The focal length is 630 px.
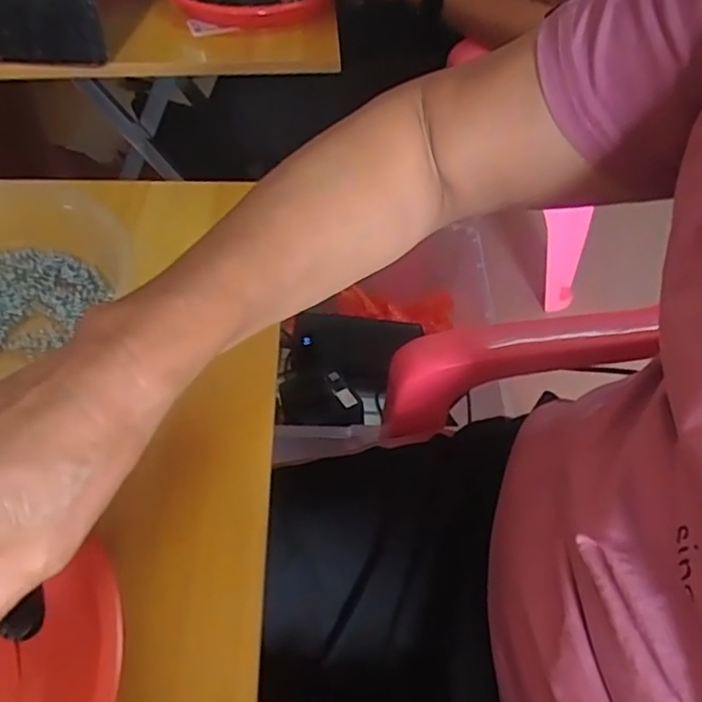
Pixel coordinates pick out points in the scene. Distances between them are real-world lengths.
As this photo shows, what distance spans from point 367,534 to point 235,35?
2.088ft

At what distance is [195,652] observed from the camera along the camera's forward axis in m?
0.280

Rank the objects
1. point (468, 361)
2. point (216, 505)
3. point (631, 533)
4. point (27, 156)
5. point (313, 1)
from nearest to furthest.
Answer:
point (631, 533) → point (216, 505) → point (468, 361) → point (313, 1) → point (27, 156)

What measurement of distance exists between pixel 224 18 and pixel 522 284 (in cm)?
63.5

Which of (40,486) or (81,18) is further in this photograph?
(81,18)

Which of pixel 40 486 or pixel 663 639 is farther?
pixel 663 639

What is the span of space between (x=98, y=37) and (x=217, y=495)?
608 millimetres

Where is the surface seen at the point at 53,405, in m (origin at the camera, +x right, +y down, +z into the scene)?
(-0.106, 0.019, 0.226)

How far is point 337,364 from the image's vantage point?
2.454ft

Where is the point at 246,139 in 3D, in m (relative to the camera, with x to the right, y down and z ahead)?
(-0.164, -0.332, 0.985)

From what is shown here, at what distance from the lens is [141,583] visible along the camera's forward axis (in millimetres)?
290

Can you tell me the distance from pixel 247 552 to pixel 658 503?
0.190 m

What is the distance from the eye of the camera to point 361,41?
2.515ft

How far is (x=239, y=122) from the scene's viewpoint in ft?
3.088

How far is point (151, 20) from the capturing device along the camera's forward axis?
2.513 ft

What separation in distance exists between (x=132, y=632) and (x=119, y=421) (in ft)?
0.341

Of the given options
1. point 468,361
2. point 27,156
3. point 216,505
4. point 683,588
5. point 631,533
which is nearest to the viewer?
point 683,588

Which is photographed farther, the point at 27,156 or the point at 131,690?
the point at 27,156

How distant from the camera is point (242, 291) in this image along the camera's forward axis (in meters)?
0.272

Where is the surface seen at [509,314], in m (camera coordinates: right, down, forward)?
(0.279, -0.065, 1.108)

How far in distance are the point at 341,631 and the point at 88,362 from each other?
0.256m

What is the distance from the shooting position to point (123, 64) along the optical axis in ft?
2.312

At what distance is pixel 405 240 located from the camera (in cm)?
36.0
